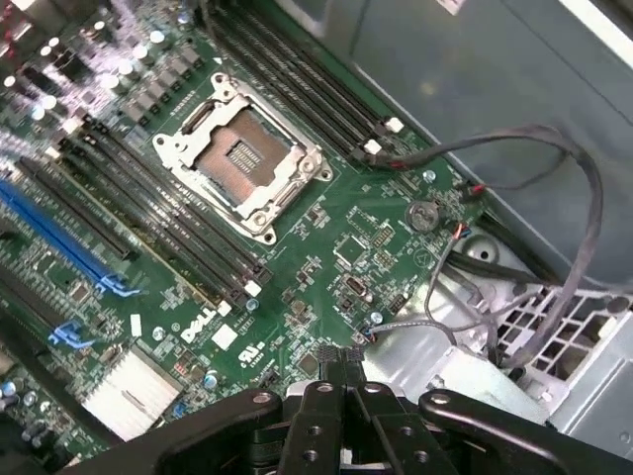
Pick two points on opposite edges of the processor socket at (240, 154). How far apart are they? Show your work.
Actual size ~ 8.5 cm
Edge pixels: (192, 112), (291, 200)
Size in pixels = sqrt((291 - 192)**2 + (200 - 112)**2) = 132 px
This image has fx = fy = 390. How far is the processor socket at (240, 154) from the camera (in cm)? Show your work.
Distance from the camera = focal length * actual size / size in pixels = 390 * 8.5 / 132 = 25.1 cm
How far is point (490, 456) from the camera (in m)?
0.088
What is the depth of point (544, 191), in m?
0.219
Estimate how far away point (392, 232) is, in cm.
26.3
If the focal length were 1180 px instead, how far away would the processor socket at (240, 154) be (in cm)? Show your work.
Distance from the camera = focal length * actual size / size in pixels = 1180 * 8.5 / 132 = 76.0 cm
